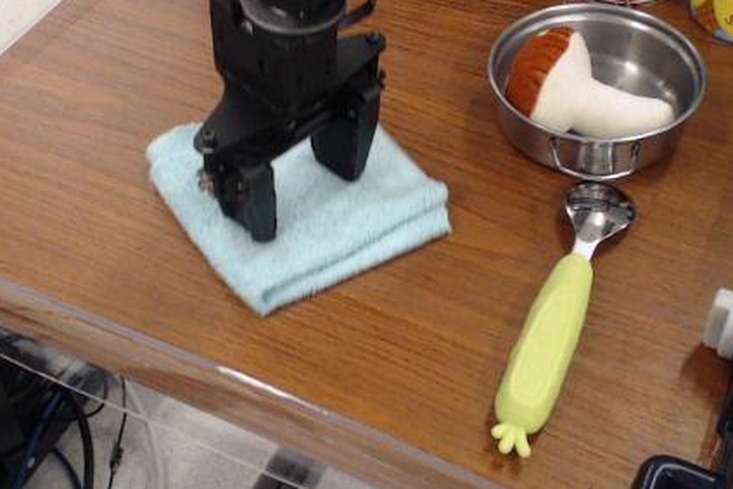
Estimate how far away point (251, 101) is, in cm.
42.1
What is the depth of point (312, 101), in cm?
42.1
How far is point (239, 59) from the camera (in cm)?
41.7
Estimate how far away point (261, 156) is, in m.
0.427
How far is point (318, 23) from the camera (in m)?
0.385
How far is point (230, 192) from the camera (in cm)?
42.3
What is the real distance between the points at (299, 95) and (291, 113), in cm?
0.8
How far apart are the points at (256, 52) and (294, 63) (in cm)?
1.8
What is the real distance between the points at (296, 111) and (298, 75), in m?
0.018
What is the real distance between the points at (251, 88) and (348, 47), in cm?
5.0
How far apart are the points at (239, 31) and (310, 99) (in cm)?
3.9
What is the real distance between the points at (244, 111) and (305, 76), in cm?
2.9
